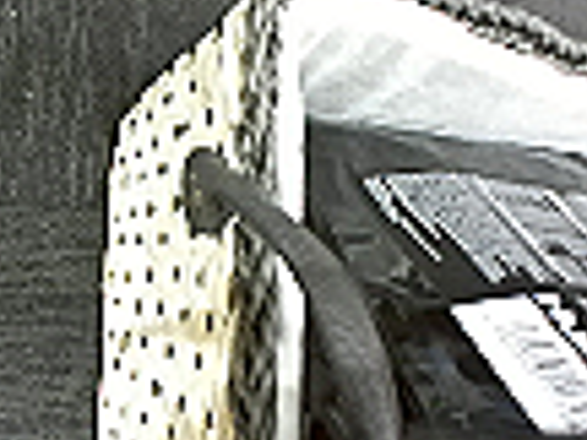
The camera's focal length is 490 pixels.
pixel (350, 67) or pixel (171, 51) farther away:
Pixel (171, 51)
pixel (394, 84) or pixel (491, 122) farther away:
Pixel (491, 122)
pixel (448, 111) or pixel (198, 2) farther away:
Pixel (198, 2)
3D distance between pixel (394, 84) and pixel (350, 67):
1 inch
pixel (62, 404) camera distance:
10 inches
